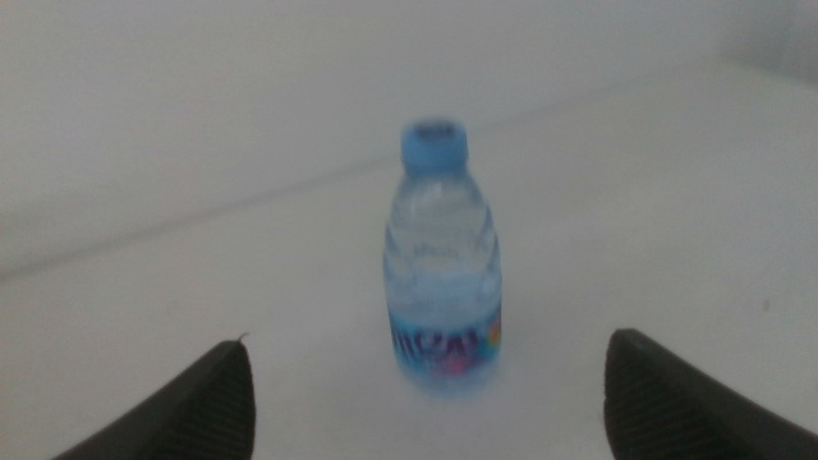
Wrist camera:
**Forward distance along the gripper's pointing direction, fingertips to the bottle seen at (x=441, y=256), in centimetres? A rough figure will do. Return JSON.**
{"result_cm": 16}

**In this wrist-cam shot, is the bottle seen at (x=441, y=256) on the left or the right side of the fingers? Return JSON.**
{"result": "right"}

